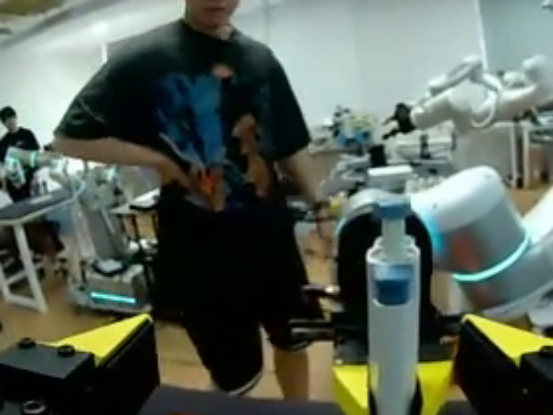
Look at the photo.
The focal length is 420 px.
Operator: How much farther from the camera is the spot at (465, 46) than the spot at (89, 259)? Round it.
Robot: 0.9 metres
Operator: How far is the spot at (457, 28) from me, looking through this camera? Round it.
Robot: 4.3 metres
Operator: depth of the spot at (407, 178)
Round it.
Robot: 1.8 metres
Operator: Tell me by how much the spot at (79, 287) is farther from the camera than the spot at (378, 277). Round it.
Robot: 2.6 metres
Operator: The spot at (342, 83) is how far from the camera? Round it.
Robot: 4.8 metres
